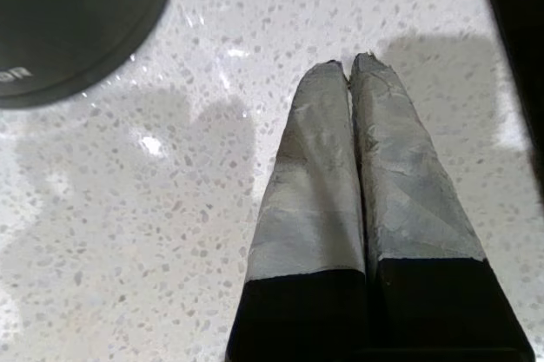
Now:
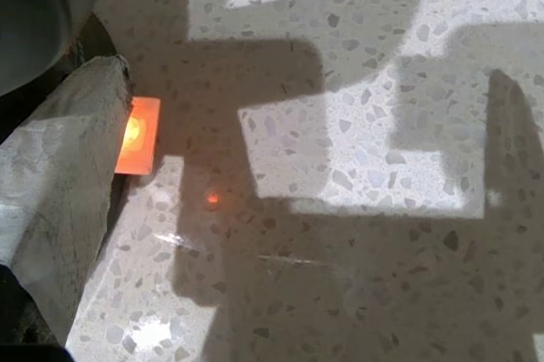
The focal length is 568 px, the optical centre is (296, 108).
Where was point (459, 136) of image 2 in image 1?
out of view
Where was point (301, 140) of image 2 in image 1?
out of view
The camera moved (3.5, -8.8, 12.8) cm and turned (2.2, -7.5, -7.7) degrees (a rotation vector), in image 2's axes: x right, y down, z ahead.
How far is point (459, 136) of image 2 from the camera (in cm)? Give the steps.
Match in image 1: out of view, so can't triangulate
Estimated depth ≈ 15.7 cm
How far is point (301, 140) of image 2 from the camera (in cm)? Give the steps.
Match in image 1: out of view, so can't triangulate
Estimated depth ≈ 16.3 cm
